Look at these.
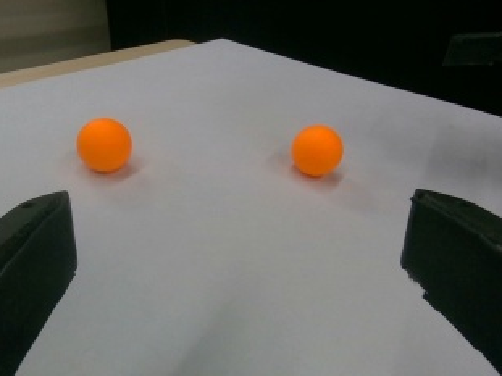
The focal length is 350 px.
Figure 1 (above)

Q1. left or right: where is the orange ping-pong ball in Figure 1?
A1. left

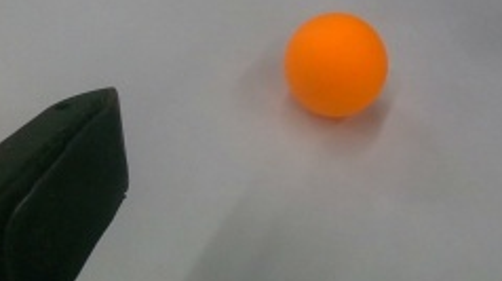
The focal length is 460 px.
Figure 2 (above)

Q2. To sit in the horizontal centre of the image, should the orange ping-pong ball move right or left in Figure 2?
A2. left

